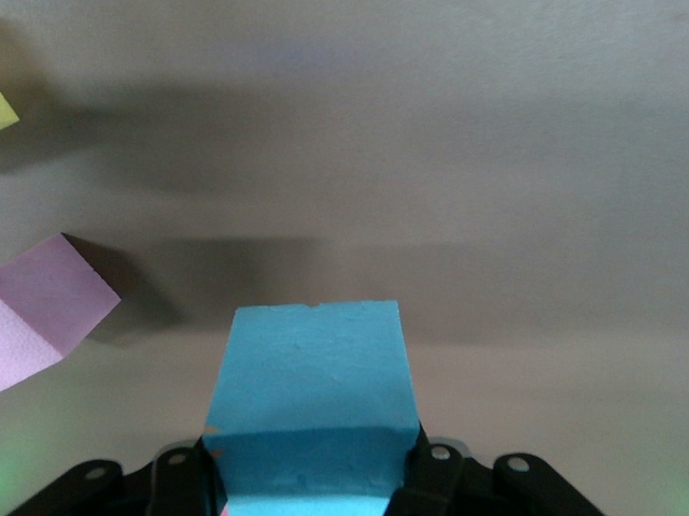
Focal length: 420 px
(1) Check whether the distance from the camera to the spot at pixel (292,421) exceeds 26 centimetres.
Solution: No.
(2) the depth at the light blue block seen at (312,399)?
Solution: 12.2 centimetres.
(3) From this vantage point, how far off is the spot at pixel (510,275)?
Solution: 27.4 centimetres.
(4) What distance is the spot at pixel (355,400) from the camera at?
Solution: 12.2 centimetres.
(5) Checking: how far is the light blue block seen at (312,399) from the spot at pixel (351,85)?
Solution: 17.1 centimetres.
